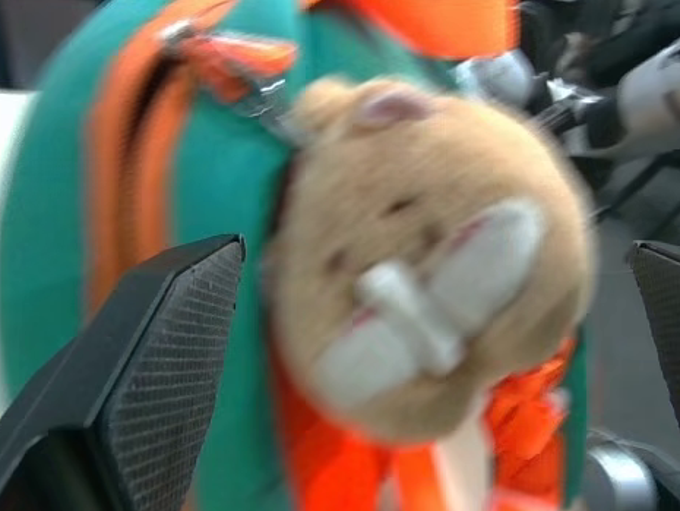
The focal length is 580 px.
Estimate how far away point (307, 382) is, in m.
0.131
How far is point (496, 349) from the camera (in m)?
0.125
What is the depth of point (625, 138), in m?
0.402
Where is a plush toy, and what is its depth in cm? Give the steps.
Pixel: (430, 262)
Edge pixels: (274, 324), (576, 324)
Span in pixels = 576 - 274 = 302 px
Physical span ~ 6.8 cm
Distance = focal length * physical span / span in pixels = 580 * 6.8 / 302 = 13.1 cm
